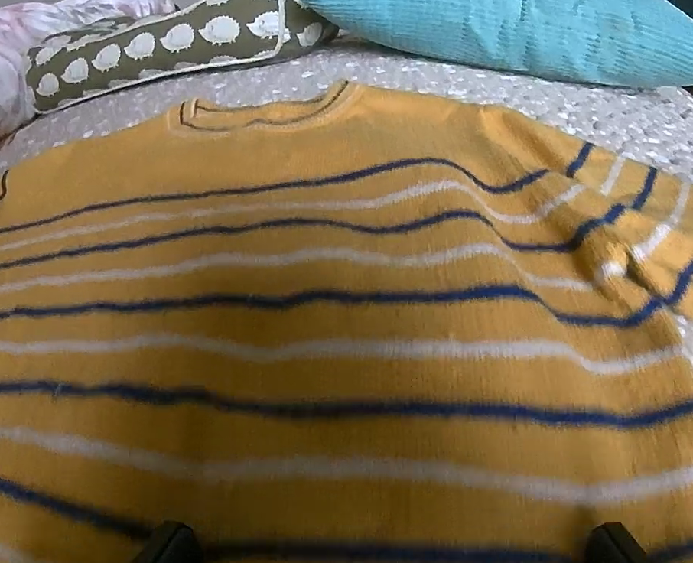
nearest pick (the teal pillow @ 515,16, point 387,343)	point 387,343
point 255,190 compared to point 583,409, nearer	point 583,409
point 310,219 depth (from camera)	0.182 metres
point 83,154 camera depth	0.275 metres
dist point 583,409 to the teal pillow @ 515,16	0.351 metres
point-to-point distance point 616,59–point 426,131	0.230 metres
